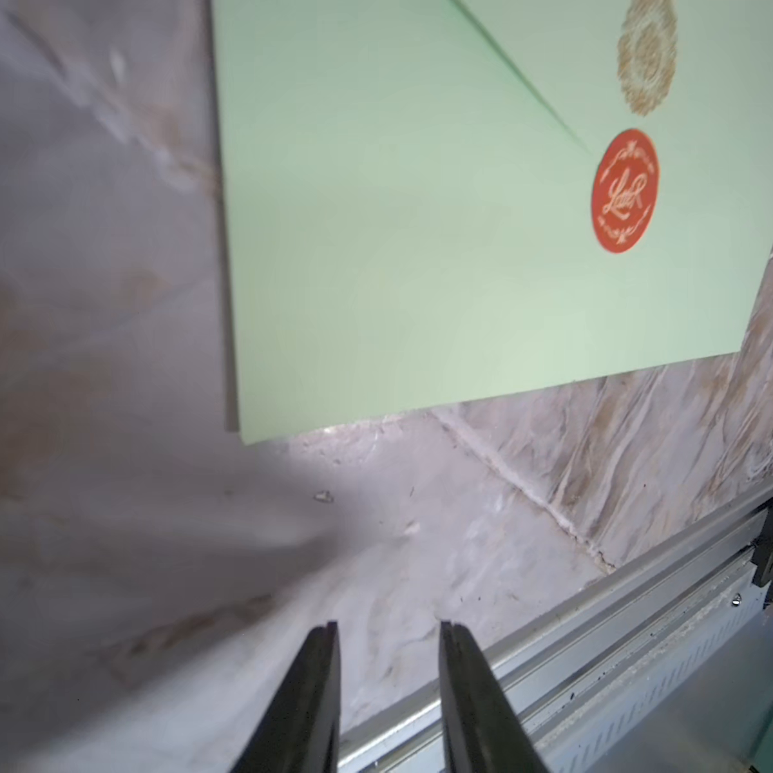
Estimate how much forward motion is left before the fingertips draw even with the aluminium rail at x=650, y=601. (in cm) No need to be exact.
10 centimeters
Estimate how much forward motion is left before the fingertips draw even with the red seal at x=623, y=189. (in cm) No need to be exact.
8 centimeters
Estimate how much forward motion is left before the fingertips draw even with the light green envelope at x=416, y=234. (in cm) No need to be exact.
4 centimeters
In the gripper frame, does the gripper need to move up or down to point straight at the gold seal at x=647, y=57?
up
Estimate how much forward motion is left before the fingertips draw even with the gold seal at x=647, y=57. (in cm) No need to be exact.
8 centimeters
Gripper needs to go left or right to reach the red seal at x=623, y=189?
right
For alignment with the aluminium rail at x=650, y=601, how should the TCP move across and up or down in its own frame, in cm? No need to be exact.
right: 14 centimeters; down: 11 centimeters
